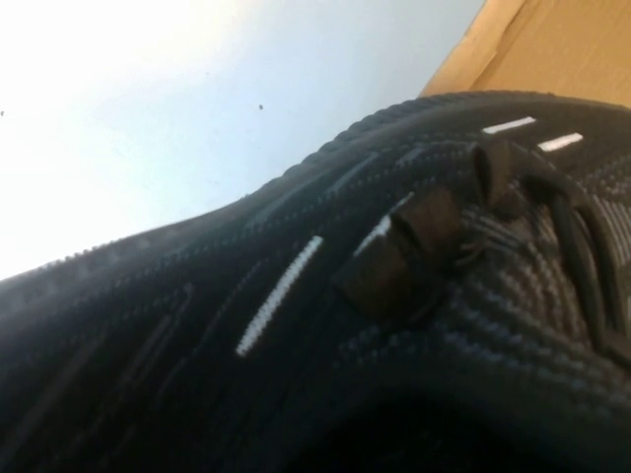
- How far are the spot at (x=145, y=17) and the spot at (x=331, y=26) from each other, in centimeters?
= 11.4
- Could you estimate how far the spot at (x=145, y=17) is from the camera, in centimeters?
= 36.2
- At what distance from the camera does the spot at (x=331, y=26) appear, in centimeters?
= 34.8
